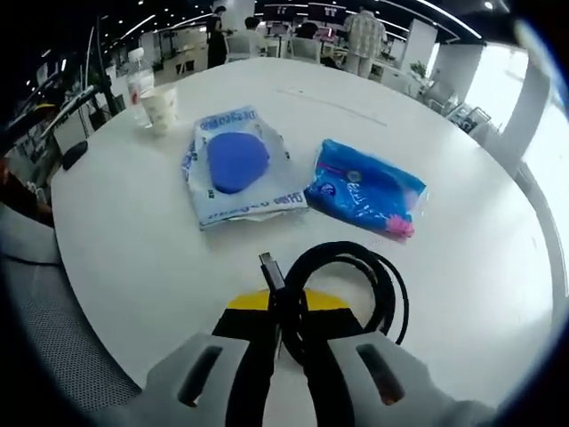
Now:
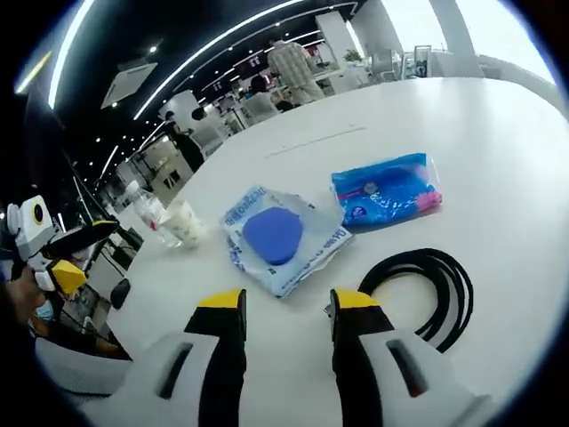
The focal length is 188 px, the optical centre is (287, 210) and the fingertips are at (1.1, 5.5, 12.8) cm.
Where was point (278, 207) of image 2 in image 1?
[256, 138]
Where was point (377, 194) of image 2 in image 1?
[356, 185]
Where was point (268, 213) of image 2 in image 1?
[244, 137]
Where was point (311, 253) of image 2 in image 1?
[257, 200]
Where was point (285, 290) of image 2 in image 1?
[210, 221]
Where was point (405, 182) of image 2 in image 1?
[391, 195]
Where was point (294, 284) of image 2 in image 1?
[222, 219]
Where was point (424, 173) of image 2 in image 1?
[413, 200]
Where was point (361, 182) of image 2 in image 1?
[348, 164]
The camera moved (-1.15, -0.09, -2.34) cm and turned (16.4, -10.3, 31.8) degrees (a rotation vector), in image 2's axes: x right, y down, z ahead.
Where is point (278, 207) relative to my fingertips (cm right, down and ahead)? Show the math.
Same point in image 1: (256, 138)
Lens distortion: small
Corrected for the turn = (256, 138) rotated by (-16.4, 10.3, -31.8) degrees = (273, 209)
Parallax in x = 273 - 278 = -5 px, too small to triangulate
Depth by eye ~ 28.5 cm
Right of the camera = (x - centre x) * depth / focal length = (278 - 287) * 28.5 / 188 = -1.4 cm
Down from the camera = (y - centre y) * depth / focal length = (207 - 210) * 28.5 / 188 = -0.5 cm
From the fingertips = (right, down, depth) - fingertips = (-1.4, -0.5, 28.5) - (1.1, 5.5, 12.8) = (-2.5, -6.0, 15.7) cm
If I closed now, would that point be between the fingertips? no
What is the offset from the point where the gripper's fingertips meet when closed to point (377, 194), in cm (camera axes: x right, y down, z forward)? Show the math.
Same point in image 1: (356, 185)
Lens distortion: small
Corrected for the turn = (356, 185) rotated by (-16.4, 10.3, -31.8) degrees = (383, 193)
Parallax in x = 383 - 377 = 6 px, too small to triangulate
Depth by eye ~ 21.1 cm
Right of the camera ~ 11.0 cm
Down from the camera ~ -1.9 cm
From the fingertips = (right, down, depth) - fingertips = (11.0, -1.9, 21.1) - (1.1, 5.5, 12.8) = (9.9, -7.4, 8.3) cm
If I closed now, would that point be between the fingertips? no
